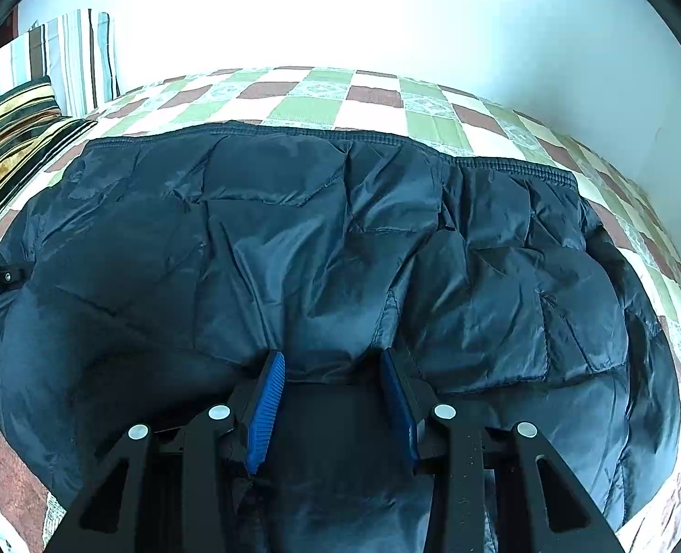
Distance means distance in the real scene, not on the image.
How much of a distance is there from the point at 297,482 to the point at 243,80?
0.693 meters

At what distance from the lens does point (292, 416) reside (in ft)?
0.356

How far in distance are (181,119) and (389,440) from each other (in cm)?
51.0

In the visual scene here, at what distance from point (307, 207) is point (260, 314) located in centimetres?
6.9

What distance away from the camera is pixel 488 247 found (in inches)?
6.32

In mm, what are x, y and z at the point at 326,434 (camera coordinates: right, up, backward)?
(-5, -65, -104)

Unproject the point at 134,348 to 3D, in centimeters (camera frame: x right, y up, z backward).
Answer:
(-10.5, -3.5, -11.3)

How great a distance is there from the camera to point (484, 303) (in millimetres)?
133

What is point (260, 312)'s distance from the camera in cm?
13.0

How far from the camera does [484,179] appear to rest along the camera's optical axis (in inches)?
7.22

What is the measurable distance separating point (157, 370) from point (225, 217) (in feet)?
0.306

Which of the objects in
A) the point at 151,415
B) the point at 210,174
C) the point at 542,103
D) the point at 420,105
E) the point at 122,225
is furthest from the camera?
the point at 542,103

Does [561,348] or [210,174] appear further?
[210,174]

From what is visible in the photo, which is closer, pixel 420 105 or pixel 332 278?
pixel 332 278

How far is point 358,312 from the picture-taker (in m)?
0.132

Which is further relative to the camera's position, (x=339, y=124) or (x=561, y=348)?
(x=339, y=124)

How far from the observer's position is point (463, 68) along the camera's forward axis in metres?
0.522

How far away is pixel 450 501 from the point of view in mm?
42

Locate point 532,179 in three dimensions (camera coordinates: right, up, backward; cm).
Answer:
(15.6, 8.0, -18.3)

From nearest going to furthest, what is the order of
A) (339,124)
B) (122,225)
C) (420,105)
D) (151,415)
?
(151,415)
(122,225)
(339,124)
(420,105)

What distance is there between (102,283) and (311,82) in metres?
0.532

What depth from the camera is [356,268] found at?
14.5cm
